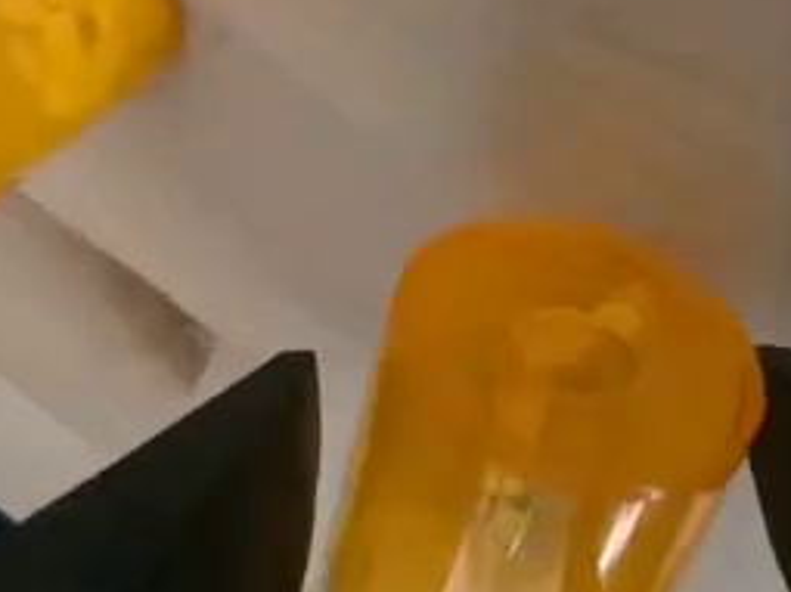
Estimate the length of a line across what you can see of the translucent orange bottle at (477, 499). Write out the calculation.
True span ≈ 3.6 cm
Opposite edges: (357, 467), (690, 557)
Span in pixels = √((690 − 357)² + (557 − 467)²) = 345 px
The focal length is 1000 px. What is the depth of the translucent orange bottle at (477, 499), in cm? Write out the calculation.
Depth = focal length × true span ÷ span in pixels = 1000 × 3.6 ÷ 345 = 10.4 cm
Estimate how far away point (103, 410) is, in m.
0.179
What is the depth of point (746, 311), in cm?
11.5
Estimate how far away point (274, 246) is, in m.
0.139
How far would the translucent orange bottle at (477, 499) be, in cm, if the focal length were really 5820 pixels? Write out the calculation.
Depth = focal length × true span ÷ span in pixels = 5820 × 3.6 ÷ 345 = 60.7 cm
